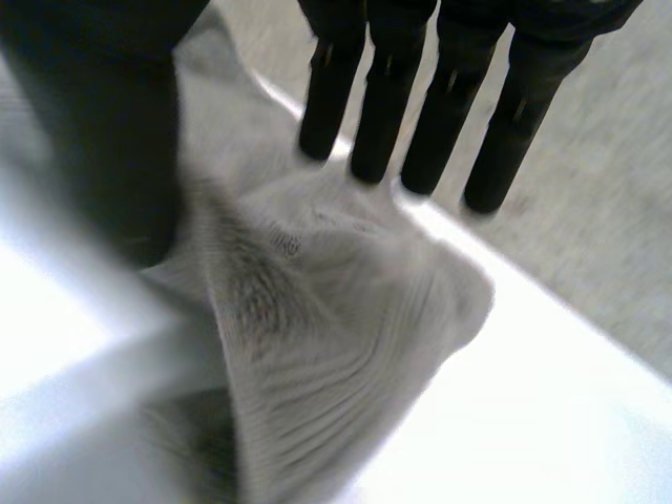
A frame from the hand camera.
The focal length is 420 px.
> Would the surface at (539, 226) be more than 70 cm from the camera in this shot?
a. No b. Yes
a
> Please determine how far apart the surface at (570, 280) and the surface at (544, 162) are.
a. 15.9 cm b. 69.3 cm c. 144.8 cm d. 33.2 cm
a
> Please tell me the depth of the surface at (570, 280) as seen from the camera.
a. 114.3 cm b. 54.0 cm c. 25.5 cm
b
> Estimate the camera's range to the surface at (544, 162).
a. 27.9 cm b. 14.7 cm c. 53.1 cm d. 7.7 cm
c
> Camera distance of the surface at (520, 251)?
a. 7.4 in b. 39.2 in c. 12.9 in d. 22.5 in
d
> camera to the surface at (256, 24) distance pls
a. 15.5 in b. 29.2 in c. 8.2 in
b
